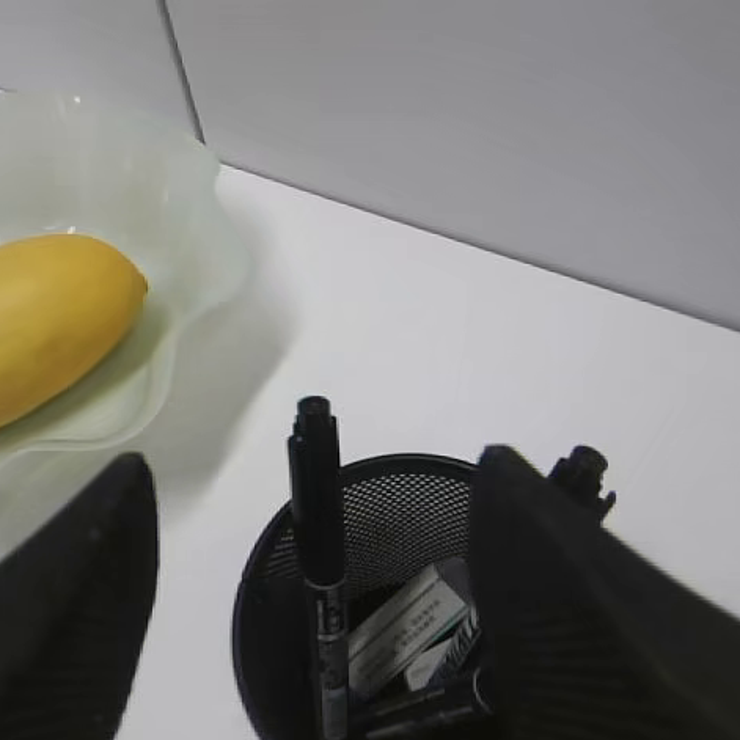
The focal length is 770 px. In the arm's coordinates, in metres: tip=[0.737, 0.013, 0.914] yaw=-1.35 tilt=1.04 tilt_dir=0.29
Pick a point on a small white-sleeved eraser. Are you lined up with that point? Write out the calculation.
Small white-sleeved eraser: pixel (412, 630)
Going straight down, the gripper lands at: (333, 580)
Gap right in the image ≈ 0.015 m
Gap up in the image ≈ 0.009 m, after correcting for the viewing angle (in raw pixels, the point is below the landing spot)
Image right, in the arm's axes = (cos(yaw), sin(yaw)) = (cos(-1.35), sin(-1.35)) = (0.219, -0.976)
Image up, in the arm's axes = (-sin(yaw), cos(yaw)) = (0.976, 0.219)
Move = gap right · image right + gap up · image up = 0.015 · (0.219, -0.976) + 0.009 · (0.976, 0.219) = (0.012, -0.013) m
New position = tip + move = (0.737, 0.013) + (0.012, -0.013) = (0.749, 0.000) m
Length of the move = √(0.012² + (-0.013)²) = 0.018 m
Lined up (within 0.02 m)? 0.018 < 0.02, so yes
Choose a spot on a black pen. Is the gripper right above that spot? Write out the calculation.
Black pen: pixel (319, 550)
Going straight down, the gripper lands at: (333, 580)
Gap right in the image ≈ -0.002 m
Gap up in the image ≈ 0.005 m
Image right, in the arm's axes = (cos(yaw), sin(yaw)) = (cos(-1.35), sin(-1.35)) = (0.219, -0.976)
Image up, in the arm's axes = (-sin(yaw), cos(yaw)) = (0.976, 0.219)
Move = gap right · image right + gap up · image up = -0.002 · (0.219, -0.976) + 0.005 · (0.976, 0.219) = (0.004, 0.003) m
New position = tip + move = (0.737, 0.013) + (0.004, 0.003) = (0.741, 0.016) m
Length of the move = √(0.004² + 0.003²) = 0.005 m
Lined up (within 0.02 m)? 0.005 < 0.02, so yes
